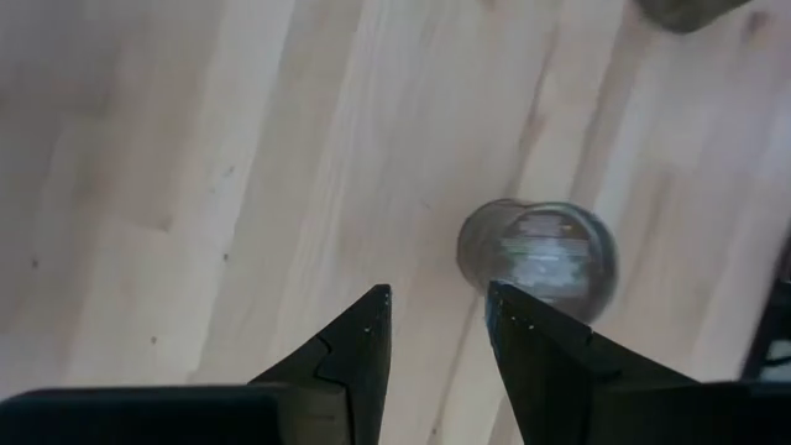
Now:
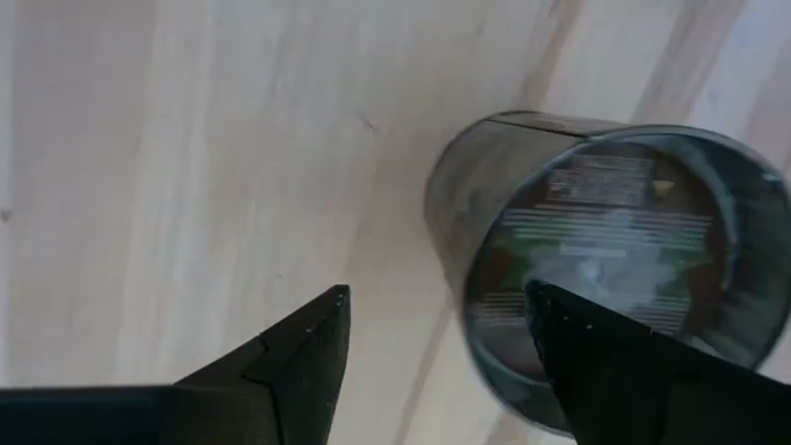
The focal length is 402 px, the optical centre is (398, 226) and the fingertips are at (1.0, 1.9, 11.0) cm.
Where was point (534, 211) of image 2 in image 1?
[514, 239]
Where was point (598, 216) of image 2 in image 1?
[542, 241]
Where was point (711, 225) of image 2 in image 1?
[589, 244]
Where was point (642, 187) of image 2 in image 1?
[558, 228]
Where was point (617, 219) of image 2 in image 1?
[551, 242]
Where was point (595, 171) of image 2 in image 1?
[538, 221]
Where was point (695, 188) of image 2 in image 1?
[579, 227]
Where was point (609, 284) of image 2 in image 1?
[552, 273]
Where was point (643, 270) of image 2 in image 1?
[565, 266]
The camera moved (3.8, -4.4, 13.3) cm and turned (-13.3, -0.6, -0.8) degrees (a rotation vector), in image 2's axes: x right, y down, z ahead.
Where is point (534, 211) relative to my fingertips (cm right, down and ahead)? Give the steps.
Same point in image 1: (514, 239)
Lens distortion: small
Corrected for the turn = (514, 239) rotated by (13.3, 0.6, 0.8) degrees = (521, 146)
Shift in y = 146 - 211 = -65 px
Pixels from centre = 146 - 226 = -80 px
Depth = (focal length * move down - pixels from centre * move ahead) / shift = (402 * (-4.4) - (-80) * 13.3) / (-65) = (-1768.8 - (-1064)) / (-65) = -704.8 / (-65) = 10.8 cm
Right of the camera = (x - centre x) * depth / focal length = (534 - 398) * 10.8 / 402 = 3.7 cm
Down from the camera = (y - centre y) * depth / focal length = (211 - 226) * 10.8 / 402 = -0.4 cm
From the fingertips = (right, down, depth) - fingertips = (3.7, -0.4, 10.8) - (1.0, 1.9, 11.0) = (2.7, -2.3, -0.2) cm
Between the fingers? no
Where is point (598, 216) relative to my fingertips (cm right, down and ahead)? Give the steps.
Same point in image 1: (542, 241)
Lens distortion: small
Corrected for the turn = (542, 241) rotated by (13.3, 0.6, 0.8) degrees = (550, 149)
Shift in y = 149 - 216 = -67 px
Pixels from centre = 149 - 226 = -77 px
Depth = (focal length * move down - pixels from centre * move ahead) / shift = (402 * (-4.4) - (-77) * 13.3) / (-67) = (-1768.8 - (-1024.1)) / (-67) = -744.7 / (-67) = 11.1 cm
Right of the camera = (x - centre x) * depth / focal length = (598 - 398) * 11.1 / 402 = 5.5 cm
Down from the camera = (y - centre y) * depth / focal length = (216 - 226) * 11.1 / 402 = -0.3 cm
From the fingertips = (right, down, depth) - fingertips = (5.5, -0.3, 11.1) - (1.0, 1.9, 11.0) = (4.5, -2.2, 0.1) cm
Between the fingers? no
